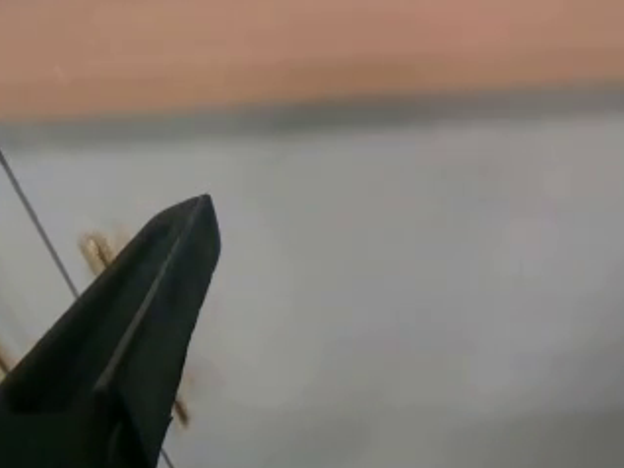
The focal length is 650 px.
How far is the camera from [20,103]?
0.27m

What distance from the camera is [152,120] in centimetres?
27.8

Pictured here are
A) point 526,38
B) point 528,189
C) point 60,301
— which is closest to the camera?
point 526,38

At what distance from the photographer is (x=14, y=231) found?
1.079 feet

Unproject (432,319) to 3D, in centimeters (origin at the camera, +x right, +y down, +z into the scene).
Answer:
(7.1, 5.0, 37.0)

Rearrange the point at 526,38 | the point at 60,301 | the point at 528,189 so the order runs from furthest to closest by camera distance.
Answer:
1. the point at 60,301
2. the point at 528,189
3. the point at 526,38

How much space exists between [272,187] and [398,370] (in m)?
0.17

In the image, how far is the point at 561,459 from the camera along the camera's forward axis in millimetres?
494

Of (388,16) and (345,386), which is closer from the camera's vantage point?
(388,16)

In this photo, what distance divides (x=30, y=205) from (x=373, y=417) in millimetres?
259

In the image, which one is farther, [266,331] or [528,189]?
[266,331]

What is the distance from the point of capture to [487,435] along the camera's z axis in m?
0.47

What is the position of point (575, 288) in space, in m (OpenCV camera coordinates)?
(0.151, 0.031, 0.348)

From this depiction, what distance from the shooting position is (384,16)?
0.886 feet

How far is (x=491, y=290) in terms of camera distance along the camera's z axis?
0.35m

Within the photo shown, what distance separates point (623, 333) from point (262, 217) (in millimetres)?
237

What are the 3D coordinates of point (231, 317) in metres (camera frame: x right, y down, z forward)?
(-0.044, 0.047, 0.372)

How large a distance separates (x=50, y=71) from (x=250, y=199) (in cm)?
9.7

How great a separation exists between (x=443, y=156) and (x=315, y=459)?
0.981ft

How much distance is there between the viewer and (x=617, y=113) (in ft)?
0.87

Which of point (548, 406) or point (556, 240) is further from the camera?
point (548, 406)

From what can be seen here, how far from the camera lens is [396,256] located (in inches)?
13.12

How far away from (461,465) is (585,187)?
294 mm
